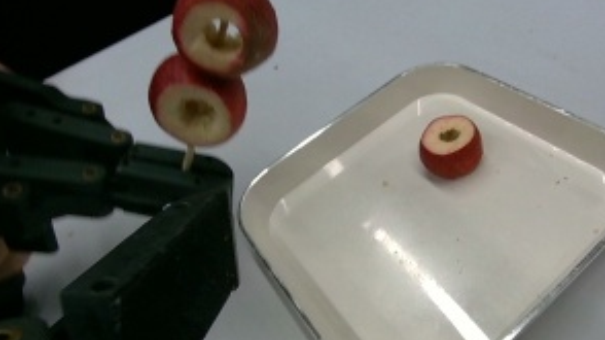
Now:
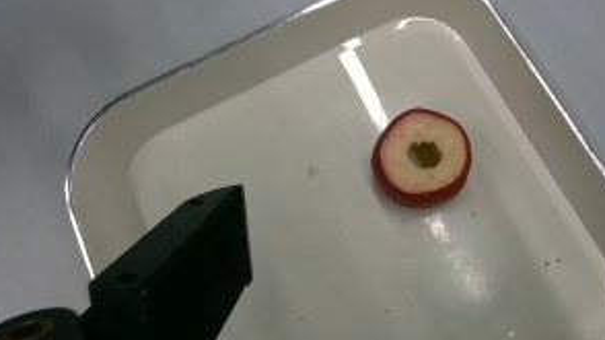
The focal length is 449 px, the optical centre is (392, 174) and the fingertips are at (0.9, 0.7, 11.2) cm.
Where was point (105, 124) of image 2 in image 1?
[254, 193]
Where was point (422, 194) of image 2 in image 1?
[454, 152]
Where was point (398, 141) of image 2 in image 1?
[431, 134]
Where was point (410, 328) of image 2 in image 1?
[476, 244]
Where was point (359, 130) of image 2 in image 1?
[409, 155]
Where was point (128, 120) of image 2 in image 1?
[266, 190]
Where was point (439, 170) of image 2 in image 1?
[460, 138]
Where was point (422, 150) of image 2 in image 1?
[447, 134]
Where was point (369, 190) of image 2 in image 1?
[423, 180]
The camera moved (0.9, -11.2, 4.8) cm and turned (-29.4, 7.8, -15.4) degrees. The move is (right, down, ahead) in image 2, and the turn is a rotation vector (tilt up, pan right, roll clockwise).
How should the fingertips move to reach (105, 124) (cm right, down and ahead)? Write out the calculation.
Match in image 1: (254, 193)
Lens distortion: small
Without the rotation = (254, 193) rotated by (29.4, -7.8, 15.4) degrees = (192, -117)
Disparity in y = -117 - 124 = -241 px
Pixels from centre = -117 - 174 = -291 px
Depth = (focal length * move down - pixels from centre * move ahead) / disparity = (449 * (-11.2) - (-291) * 4.8) / (-241) = (-5028.8 - (-1396.8)) / (-241) = -3632 / (-241) = 15.1 cm
Right of the camera = (x - centre x) * depth / focal length = (105 - 392) * 15.1 / 449 = -9.7 cm
Down from the camera = (y - centre y) * depth / focal length = (124 - 174) * 15.1 / 449 = -1.7 cm
From the fingertips = (right, down, depth) - fingertips = (-9.7, -1.7, 15.1) - (0.9, 0.7, 11.2) = (-10.6, -2.4, 3.9) cm
Between the fingers? no
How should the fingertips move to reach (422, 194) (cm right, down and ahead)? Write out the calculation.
Match in image 1: (454, 152)
Lens distortion: small
Without the rotation = (454, 152) rotated by (29.4, -7.8, 15.4) degrees = (436, -91)
Disparity in y = -91 - 194 = -285 px
Pixels from centre = -91 - 174 = -265 px
Depth = (focal length * move down - pixels from centre * move ahead) / disparity = (449 * (-11.2) - (-265) * 4.8) / (-285) = (-5028.8 - (-1272)) / (-285) = -3756.8 / (-285) = 13.2 cm
Right of the camera = (x - centre x) * depth / focal length = (422 - 392) * 13.2 / 449 = 0.9 cm
Down from the camera = (y - centre y) * depth / focal length = (194 - 174) * 13.2 / 449 = 0.6 cm
From the fingertips = (right, down, depth) - fingertips = (0.9, 0.6, 13.2) - (0.9, 0.7, 11.2) = (0.0, -0.1, 2.0) cm
Between the fingers? no
